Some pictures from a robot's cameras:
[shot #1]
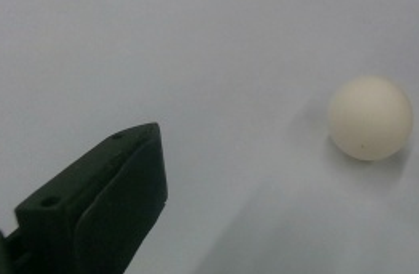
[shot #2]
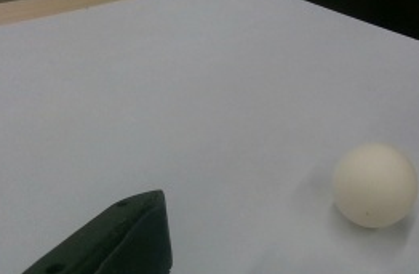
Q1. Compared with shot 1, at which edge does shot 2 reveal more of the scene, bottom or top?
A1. top

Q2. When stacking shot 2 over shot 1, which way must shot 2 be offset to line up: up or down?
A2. up

